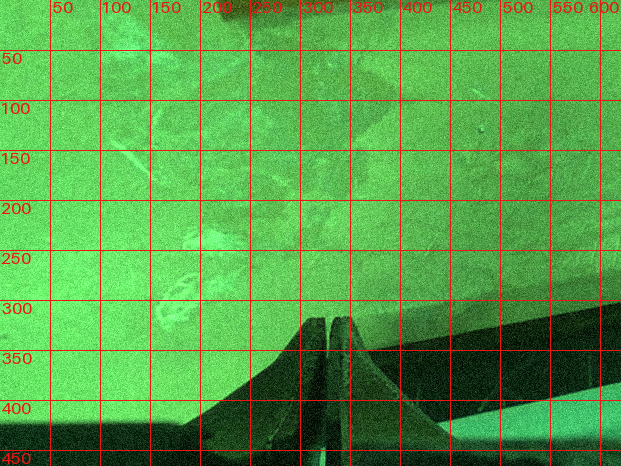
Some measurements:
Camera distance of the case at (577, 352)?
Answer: Roughly 170 millimeters.
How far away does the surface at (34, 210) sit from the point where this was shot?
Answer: Maybe 194 millimeters.
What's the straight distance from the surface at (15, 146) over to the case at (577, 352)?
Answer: Close to 199 millimeters.
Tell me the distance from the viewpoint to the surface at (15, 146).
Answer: Maybe 192 millimeters.
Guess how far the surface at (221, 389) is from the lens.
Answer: 198 millimeters, roughly.
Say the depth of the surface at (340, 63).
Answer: Roughly 192 millimeters.
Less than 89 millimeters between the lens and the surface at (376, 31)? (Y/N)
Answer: N.
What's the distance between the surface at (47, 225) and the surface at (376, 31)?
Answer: I get 132 millimeters.
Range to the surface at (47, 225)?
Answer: Roughly 194 millimeters from the viewpoint.
